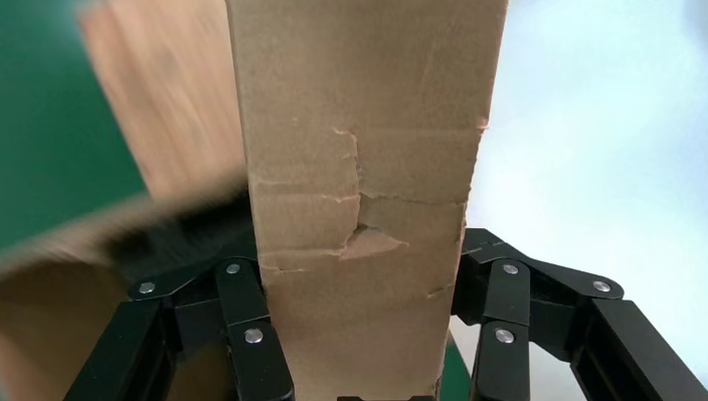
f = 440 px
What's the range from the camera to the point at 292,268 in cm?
about 11.9 centimeters

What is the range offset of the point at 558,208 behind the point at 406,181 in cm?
about 34.0 centimeters

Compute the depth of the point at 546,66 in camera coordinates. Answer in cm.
about 42.2 centimeters

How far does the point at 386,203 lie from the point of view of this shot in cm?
about 11.0 centimeters

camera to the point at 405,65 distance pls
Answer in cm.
about 9.4 centimeters

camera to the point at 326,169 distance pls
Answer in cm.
about 10.5 centimeters

